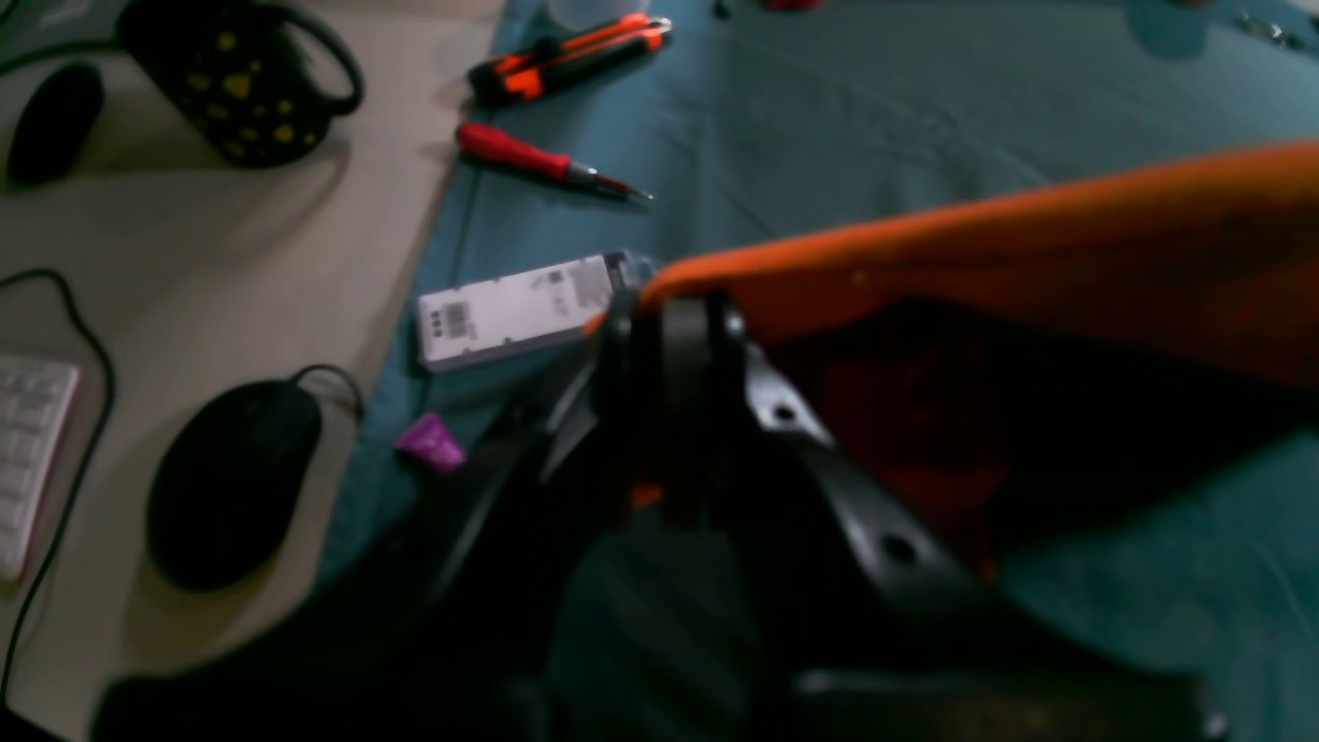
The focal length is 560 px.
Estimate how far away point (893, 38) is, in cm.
41.3
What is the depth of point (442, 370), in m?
0.315
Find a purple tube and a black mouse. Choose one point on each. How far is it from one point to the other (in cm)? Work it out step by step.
Purple tube: pixel (428, 444), depth ≈ 29.0 cm
Black mouse: pixel (231, 472), depth ≈ 26.4 cm
Gap in the image plane ≈ 8.4 cm
Depth gap = 29.0 - 26.4 = 2.6 cm
Distance = √(gap in the image plane² + depth gap²) = √(8.4² + 2.6²) = 8.8 cm
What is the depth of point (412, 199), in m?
0.363
